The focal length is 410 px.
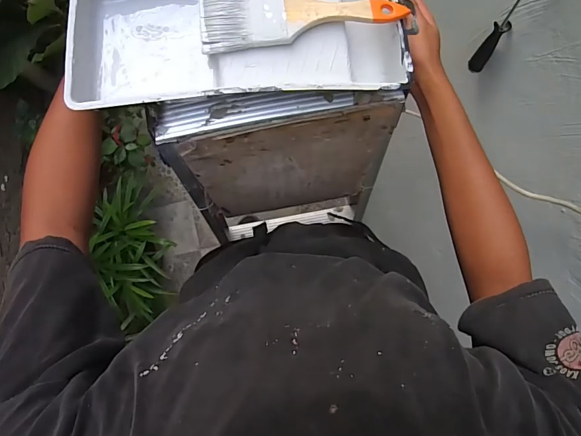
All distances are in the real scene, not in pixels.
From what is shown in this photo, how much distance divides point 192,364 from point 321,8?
32.2 centimetres

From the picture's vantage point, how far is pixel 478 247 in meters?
0.417

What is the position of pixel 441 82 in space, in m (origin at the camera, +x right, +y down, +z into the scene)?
(0.181, -0.160, 0.443)

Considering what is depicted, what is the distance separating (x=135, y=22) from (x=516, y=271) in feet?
1.618

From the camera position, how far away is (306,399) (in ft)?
0.705

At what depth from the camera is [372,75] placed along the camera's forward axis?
1.349 ft

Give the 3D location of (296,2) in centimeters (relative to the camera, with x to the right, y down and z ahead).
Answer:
(0.7, -20.3, 34.8)

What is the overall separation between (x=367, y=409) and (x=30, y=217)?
36.0cm

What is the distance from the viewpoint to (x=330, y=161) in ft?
1.789

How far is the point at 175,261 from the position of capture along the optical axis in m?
2.393

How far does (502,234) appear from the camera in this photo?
0.411 m

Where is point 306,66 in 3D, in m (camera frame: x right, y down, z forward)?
(0.016, -0.141, 0.365)

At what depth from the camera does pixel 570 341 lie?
0.270 metres

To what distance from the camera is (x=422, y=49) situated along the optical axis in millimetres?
433

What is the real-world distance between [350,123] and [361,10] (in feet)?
0.430

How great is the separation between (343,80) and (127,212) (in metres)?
1.703

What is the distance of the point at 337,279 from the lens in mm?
370
